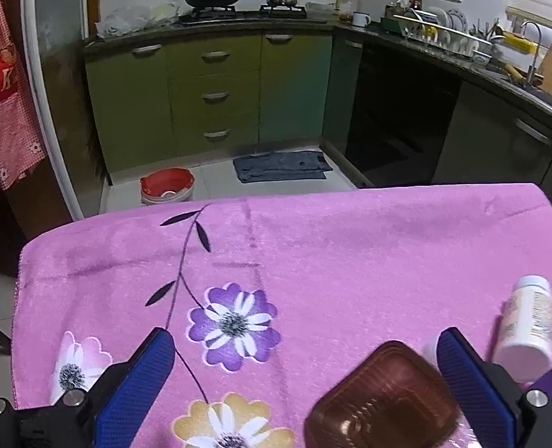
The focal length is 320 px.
nearest to cam (the white pill bottle at x=529, y=323|the pink flowered tablecloth at x=308, y=256) = the white pill bottle
lens-to-red bucket at x=166, y=184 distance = 134.3 centimetres
which farther pixel x=141, y=68 vs pixel x=531, y=137 = pixel x=141, y=68
pixel x=211, y=333 camera range = 20.4 centimetres
pixel x=392, y=40 observed depth = 109.9 centimetres
greater camera distance (pixel x=507, y=52, pixel x=502, y=197) = pixel x=507, y=52
distance from camera to pixel x=260, y=67 = 146.4 centimetres
